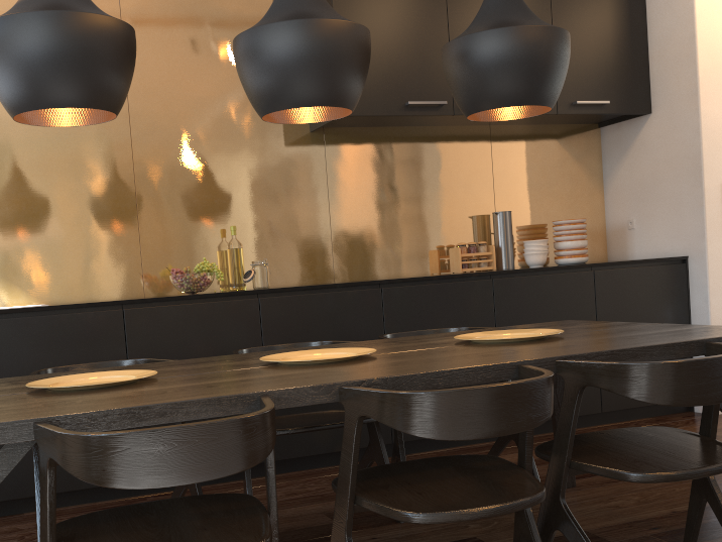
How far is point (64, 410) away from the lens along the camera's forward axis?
6.33ft

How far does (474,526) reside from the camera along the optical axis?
316 cm

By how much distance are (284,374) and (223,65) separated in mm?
2921

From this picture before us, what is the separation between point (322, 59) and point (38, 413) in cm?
124

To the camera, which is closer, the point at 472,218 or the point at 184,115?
the point at 184,115

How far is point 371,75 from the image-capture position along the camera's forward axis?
466 centimetres

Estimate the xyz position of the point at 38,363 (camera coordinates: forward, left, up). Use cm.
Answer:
(377, 139, -40)

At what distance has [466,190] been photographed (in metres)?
5.40

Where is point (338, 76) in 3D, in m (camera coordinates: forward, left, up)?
(2.55, 0.07, 0.55)

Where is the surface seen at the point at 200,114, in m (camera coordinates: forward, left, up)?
(4.79, 0.86, 0.83)

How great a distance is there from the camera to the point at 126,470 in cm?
164

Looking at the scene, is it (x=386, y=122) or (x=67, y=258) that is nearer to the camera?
(x=67, y=258)

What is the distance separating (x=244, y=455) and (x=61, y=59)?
1158 mm

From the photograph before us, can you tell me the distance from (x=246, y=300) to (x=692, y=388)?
7.84 ft

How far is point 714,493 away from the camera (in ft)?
8.24

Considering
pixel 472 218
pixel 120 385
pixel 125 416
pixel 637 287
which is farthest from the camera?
pixel 472 218

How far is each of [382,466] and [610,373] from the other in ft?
2.08

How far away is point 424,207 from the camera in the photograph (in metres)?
5.29

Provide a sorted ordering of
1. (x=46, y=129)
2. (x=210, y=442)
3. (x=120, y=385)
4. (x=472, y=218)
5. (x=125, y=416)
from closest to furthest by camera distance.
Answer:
(x=210, y=442), (x=125, y=416), (x=120, y=385), (x=46, y=129), (x=472, y=218)

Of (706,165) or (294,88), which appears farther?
(706,165)

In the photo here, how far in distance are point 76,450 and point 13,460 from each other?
1.06 ft

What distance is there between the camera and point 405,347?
290 centimetres

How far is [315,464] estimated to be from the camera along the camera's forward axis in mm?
4279
